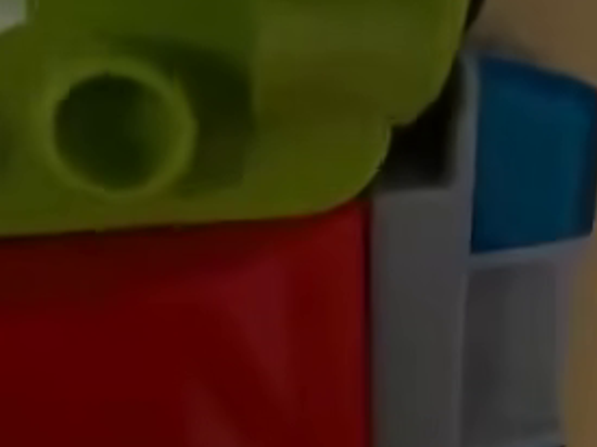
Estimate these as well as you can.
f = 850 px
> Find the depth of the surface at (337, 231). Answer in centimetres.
The camera is 6.1 cm from the surface at (337, 231).
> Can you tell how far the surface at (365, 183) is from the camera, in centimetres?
6.1 cm from the camera.
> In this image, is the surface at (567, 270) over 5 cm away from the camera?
yes
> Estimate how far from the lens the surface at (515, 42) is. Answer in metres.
Close to 0.076 m.
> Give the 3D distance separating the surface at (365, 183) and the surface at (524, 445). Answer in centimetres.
About 3.1 cm.
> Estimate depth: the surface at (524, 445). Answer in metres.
Maybe 0.076 m.
